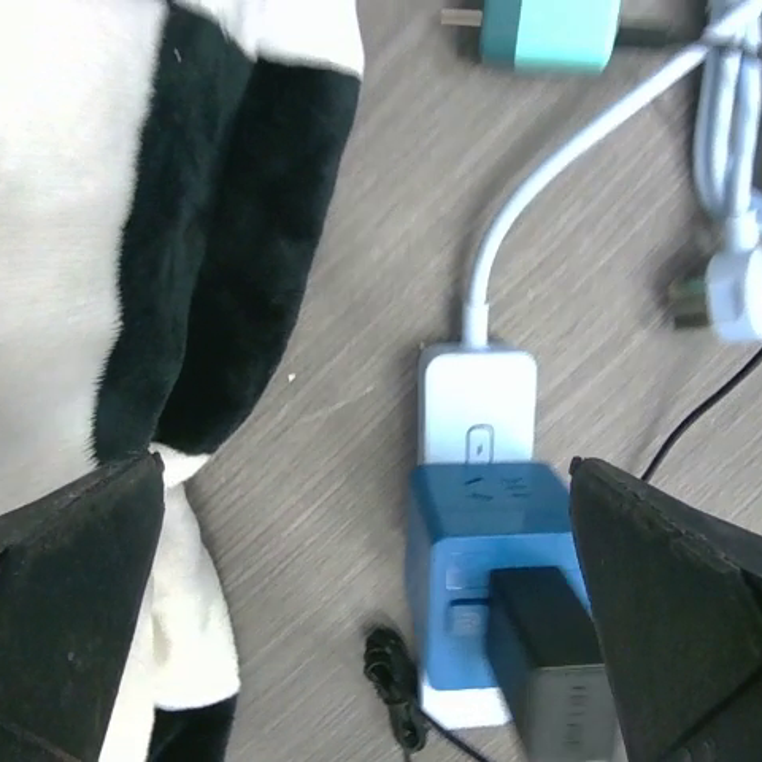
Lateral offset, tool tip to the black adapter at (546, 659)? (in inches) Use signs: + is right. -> 1.9
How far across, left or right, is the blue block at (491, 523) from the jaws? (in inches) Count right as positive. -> 1.6
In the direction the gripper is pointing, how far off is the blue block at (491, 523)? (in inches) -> 1.1
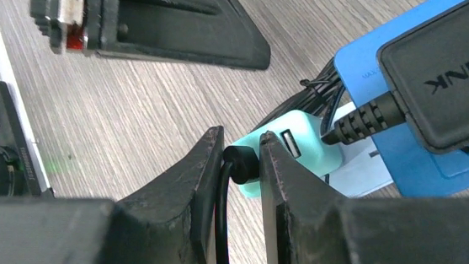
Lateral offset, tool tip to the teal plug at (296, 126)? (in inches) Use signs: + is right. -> 0.9
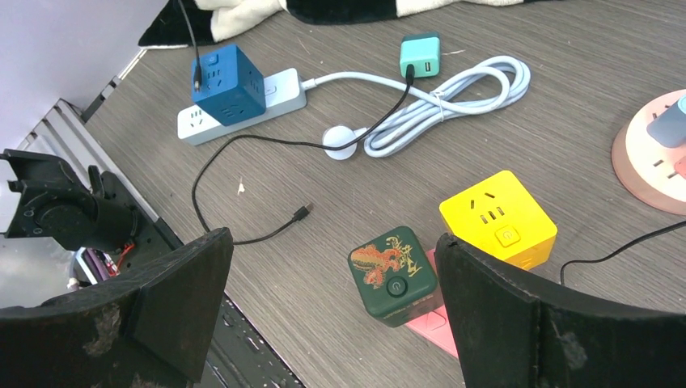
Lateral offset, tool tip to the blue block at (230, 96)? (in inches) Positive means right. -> -4.4
